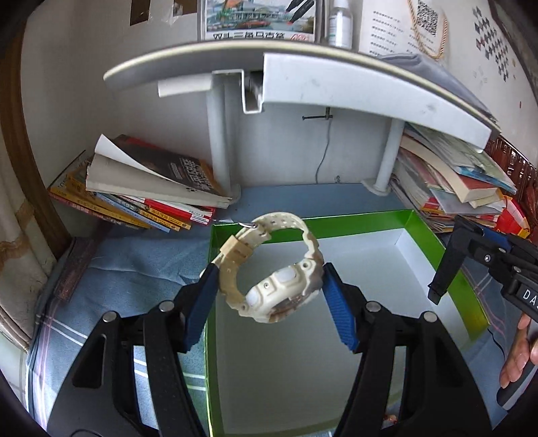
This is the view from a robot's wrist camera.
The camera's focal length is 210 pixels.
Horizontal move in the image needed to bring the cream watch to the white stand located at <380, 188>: right.
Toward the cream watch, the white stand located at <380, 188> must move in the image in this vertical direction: down.
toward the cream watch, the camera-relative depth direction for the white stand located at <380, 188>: closer
